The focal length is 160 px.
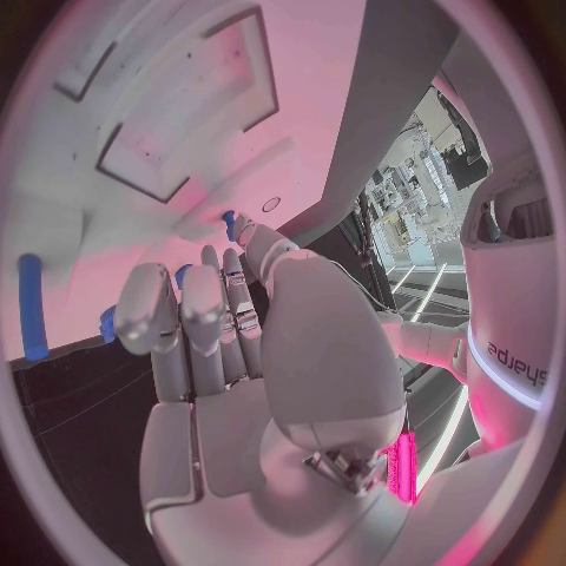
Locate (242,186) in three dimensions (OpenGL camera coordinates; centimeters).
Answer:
(-2.9, 6.3, -12.1)

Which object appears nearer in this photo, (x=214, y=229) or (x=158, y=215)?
(x=158, y=215)

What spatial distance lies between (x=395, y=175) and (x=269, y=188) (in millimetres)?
3710

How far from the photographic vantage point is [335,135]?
12.1cm

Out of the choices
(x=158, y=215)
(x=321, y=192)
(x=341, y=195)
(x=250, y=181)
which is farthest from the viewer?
(x=341, y=195)

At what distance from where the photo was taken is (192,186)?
89mm

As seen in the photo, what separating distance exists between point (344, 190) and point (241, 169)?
261 mm

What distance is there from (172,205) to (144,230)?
28 mm

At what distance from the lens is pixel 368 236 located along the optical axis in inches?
24.80

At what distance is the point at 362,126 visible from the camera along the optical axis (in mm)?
124

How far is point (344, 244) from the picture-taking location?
0.681 meters

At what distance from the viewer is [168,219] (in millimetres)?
100

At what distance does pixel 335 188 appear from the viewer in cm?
24.8

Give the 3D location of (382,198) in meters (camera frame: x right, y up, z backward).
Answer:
(2.196, 1.396, -2.725)

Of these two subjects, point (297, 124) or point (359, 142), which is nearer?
point (297, 124)

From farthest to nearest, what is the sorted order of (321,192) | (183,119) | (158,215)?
(321,192) > (158,215) > (183,119)

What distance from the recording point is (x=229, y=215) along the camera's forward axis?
136 millimetres

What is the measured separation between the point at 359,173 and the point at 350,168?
2.17 inches

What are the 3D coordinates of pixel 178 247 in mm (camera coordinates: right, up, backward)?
(-96, 28, -137)

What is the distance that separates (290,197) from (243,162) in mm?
104

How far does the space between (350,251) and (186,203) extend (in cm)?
70.7

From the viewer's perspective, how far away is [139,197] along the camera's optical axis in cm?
6.9

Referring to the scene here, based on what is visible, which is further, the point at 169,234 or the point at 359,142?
the point at 359,142
